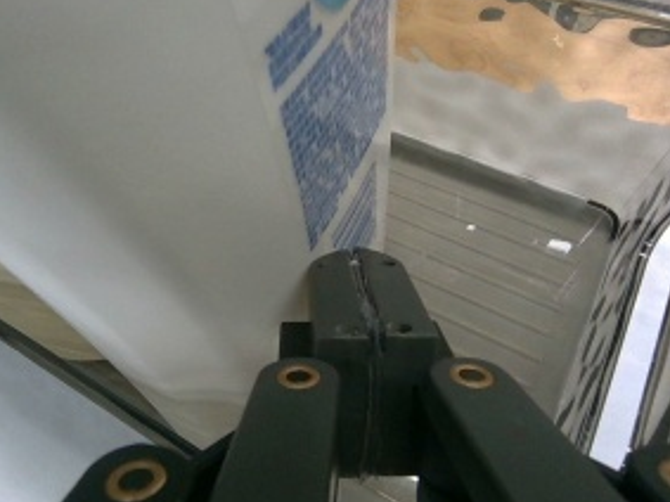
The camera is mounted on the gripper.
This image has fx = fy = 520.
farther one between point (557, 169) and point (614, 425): Point (557, 169).
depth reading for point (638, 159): 0.18 m.
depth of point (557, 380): 0.17 m.
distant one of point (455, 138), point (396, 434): Point (455, 138).
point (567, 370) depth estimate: 0.17 m.
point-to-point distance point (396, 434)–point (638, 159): 0.14 m.
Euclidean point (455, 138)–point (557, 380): 0.10 m.
